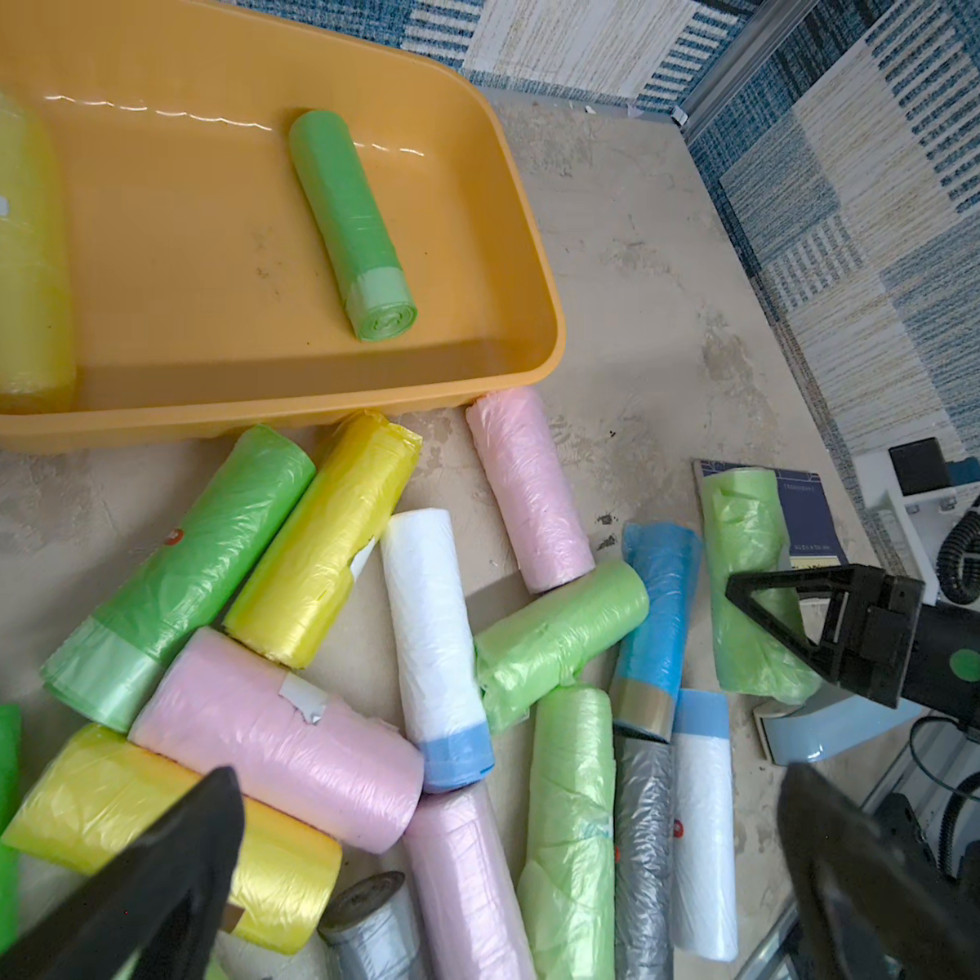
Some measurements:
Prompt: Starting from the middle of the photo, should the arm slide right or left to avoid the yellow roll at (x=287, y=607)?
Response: right

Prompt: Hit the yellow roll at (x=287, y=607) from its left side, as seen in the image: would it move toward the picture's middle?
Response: yes

